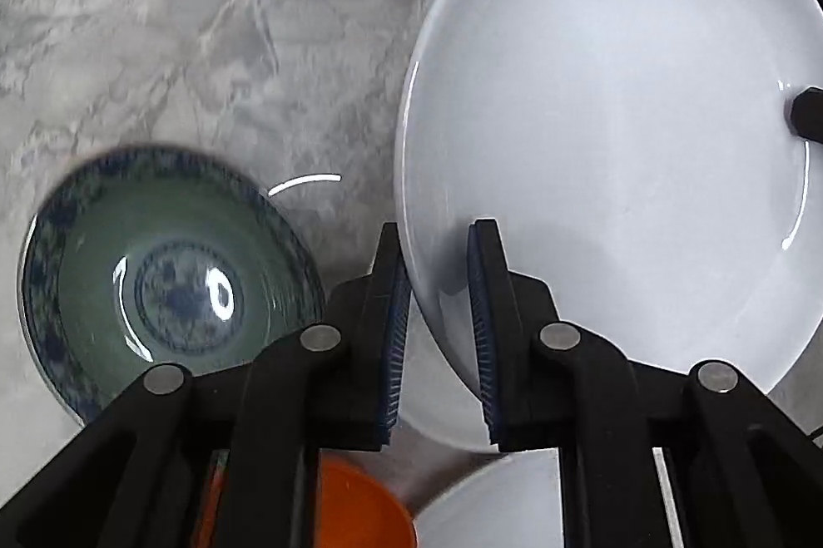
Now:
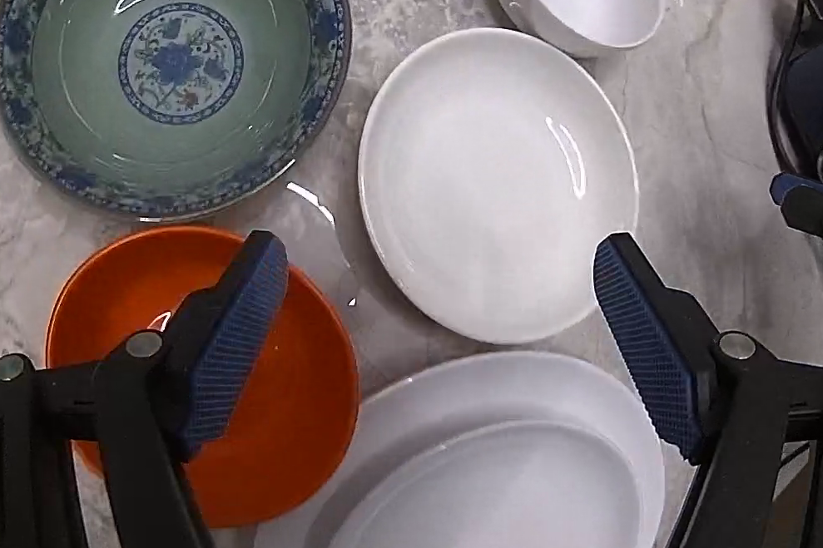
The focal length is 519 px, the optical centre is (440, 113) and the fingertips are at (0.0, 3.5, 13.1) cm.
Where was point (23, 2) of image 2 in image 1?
[42, 320]
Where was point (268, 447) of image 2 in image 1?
out of view
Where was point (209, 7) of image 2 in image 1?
[190, 241]
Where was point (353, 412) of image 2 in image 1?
[415, 527]
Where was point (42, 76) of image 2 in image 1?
[89, 360]
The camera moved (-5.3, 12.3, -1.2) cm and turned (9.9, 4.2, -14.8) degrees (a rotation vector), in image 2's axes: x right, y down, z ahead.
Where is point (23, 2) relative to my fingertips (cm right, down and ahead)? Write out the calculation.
In image 1: (42, 320)
Lens distortion: too large to triangulate
Depth by eye ≈ 17.2 cm
Right of the camera ≈ -18.7 cm
Down from the camera ≈ -5.0 cm
From the fingertips = (right, down, depth) - fingertips = (-18.7, -5.0, 17.2) - (0.0, 3.5, 13.1) = (-18.7, -8.5, 4.1) cm
Between the fingers? no
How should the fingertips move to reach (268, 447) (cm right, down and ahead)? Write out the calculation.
In image 1: out of view, so can't triangulate
Depth by eye ≈ 18.3 cm
Right of the camera ≈ -7.6 cm
Down from the camera ≈ 14.7 cm
From the fingertips = (right, down, depth) - fingertips = (-7.6, 14.7, 18.3) - (0.0, 3.5, 13.1) = (-7.6, 11.2, 5.2) cm
Between the fingers? no
